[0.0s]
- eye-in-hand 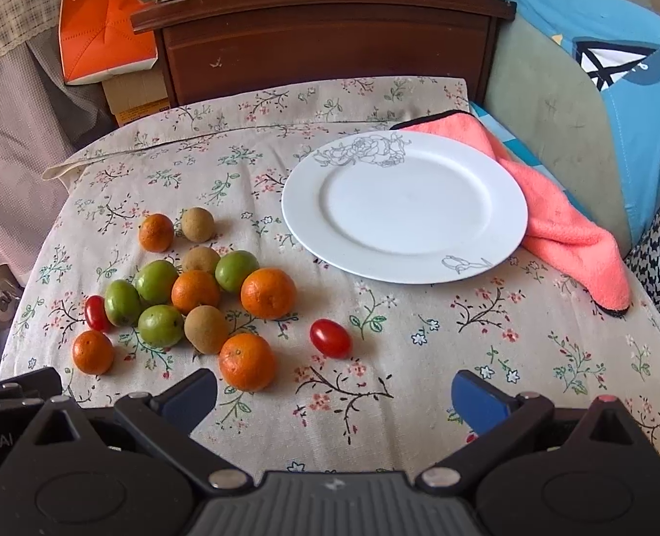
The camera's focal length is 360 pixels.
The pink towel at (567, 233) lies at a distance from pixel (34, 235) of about 0.766 m.
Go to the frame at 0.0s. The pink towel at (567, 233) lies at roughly 0.243 m from the camera.
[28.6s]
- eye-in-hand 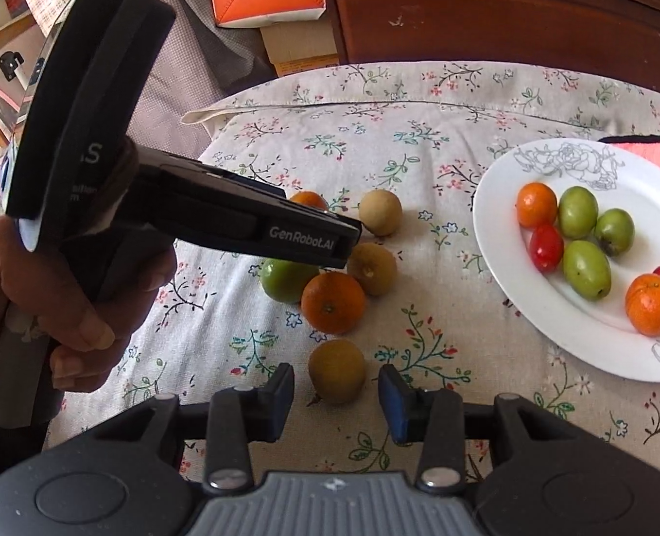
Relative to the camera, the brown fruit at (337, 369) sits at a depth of 0.147 m.
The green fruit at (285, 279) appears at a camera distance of 0.191 m.
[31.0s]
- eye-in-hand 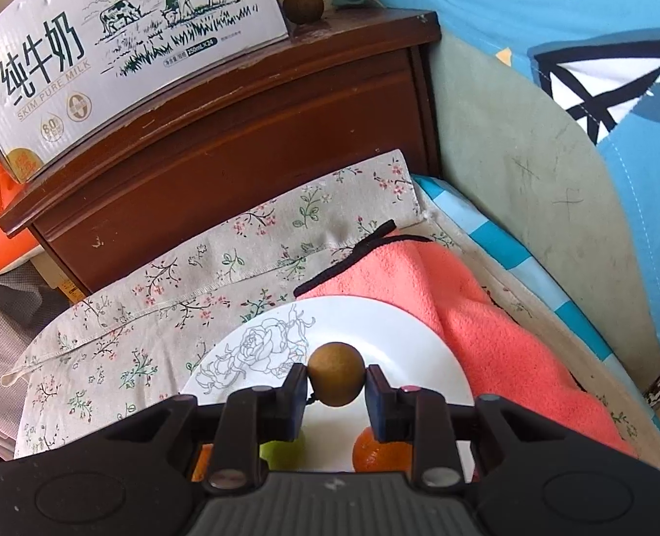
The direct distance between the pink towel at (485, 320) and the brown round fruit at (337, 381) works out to 0.119 m.
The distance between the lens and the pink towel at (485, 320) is 0.205 m.
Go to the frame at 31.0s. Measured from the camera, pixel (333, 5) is 0.493 m away.
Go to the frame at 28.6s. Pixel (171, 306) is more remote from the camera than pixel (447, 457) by 0.162 m.
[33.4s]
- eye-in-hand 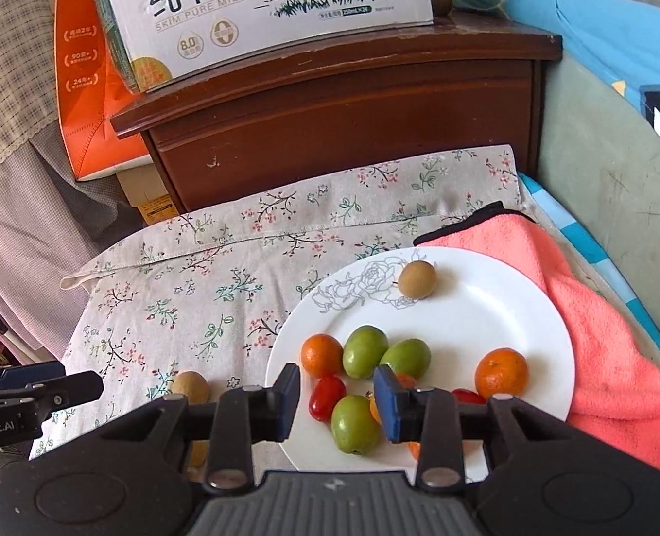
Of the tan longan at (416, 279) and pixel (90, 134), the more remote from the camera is pixel (90, 134).
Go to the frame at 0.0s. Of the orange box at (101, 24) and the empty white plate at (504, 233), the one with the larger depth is the orange box.
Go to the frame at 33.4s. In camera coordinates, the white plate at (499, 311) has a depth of 0.234 m.
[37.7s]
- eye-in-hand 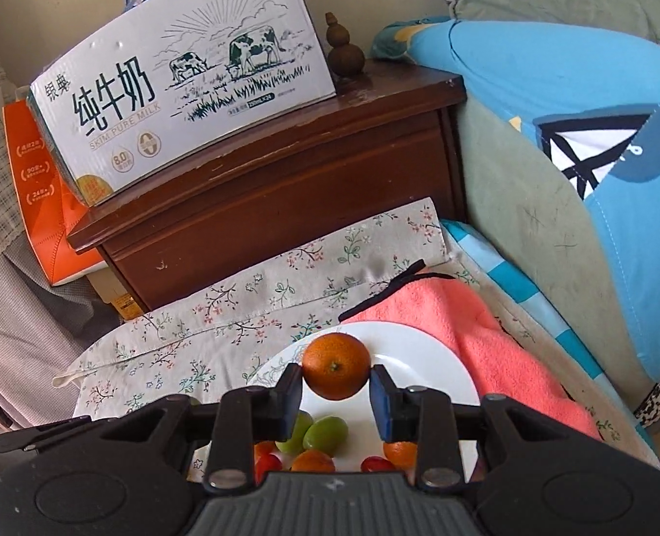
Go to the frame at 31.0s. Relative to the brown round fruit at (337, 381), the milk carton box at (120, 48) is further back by 0.130 m.
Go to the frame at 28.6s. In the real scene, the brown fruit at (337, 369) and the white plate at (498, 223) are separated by 0.131 m, point to point.
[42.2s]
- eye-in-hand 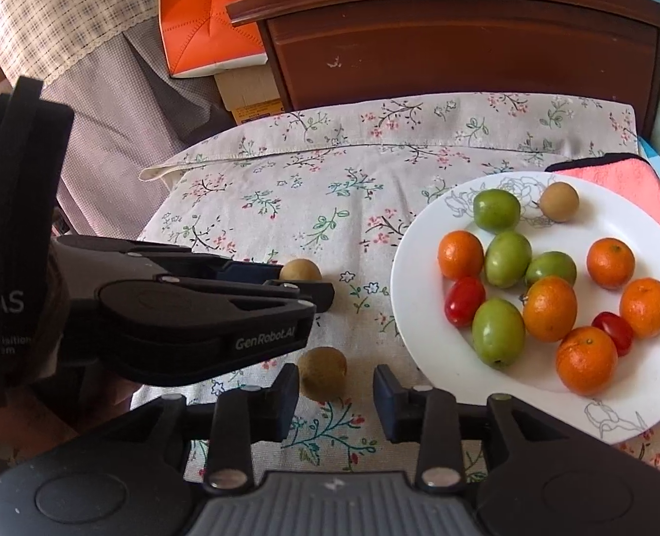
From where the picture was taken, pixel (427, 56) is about 0.309 m away.
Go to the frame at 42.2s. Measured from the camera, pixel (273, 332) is 0.119 m away.
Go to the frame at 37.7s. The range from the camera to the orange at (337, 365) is 0.134 m.
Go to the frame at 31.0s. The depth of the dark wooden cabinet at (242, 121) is 0.301 m.
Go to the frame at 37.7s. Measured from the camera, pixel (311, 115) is 0.347 m away.
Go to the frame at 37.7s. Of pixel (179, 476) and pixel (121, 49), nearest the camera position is pixel (179, 476).
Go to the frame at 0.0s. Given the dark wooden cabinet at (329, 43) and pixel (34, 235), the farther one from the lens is pixel (34, 235).
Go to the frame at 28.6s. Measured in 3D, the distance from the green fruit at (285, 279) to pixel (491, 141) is 0.210 m.
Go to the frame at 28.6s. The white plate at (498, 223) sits 0.200 m from the camera.
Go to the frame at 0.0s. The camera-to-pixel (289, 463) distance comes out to 0.168 m.
